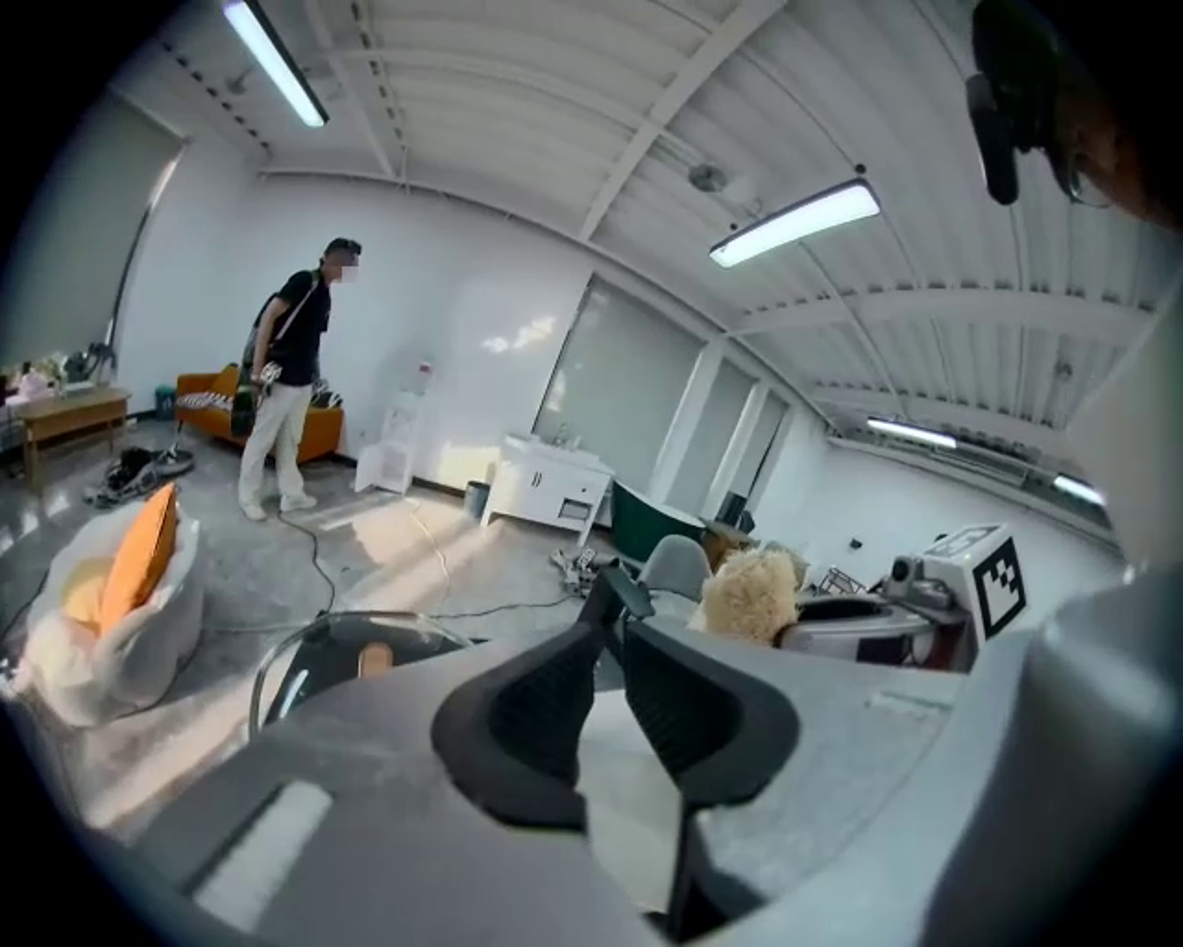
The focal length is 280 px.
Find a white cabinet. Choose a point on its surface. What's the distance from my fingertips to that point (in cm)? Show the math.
Where the fingertips would meet: pixel (615, 605), depth ≈ 11.0 cm
White cabinet: pixel (548, 485), depth ≈ 226.0 cm
Ahead = object depth - fingertip depth = 226.0 - 11.0 = 215.0 cm
Right of the fingertips ≈ -40.3 cm
Down from the fingertips ≈ 0.9 cm
Distance = sqrt(ahead^2 + right^2 + down^2) = sqrt(215.0^2 + (-40.3)^2 + 0.9^2) = 218.7 cm
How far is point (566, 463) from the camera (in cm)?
224.3
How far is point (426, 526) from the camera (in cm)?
183.6
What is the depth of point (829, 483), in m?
3.587
